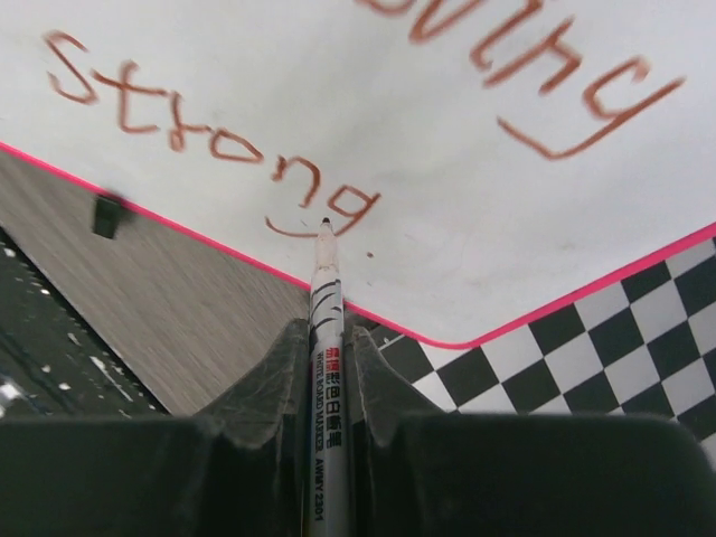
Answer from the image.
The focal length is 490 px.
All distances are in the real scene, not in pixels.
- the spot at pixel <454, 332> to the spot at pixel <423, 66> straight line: 175mm.
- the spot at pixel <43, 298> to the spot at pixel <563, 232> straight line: 307mm.
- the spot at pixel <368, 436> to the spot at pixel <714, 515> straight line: 41mm.
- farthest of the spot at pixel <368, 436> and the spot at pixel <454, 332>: The spot at pixel <454, 332>.
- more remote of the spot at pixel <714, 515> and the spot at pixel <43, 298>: The spot at pixel <43, 298>.
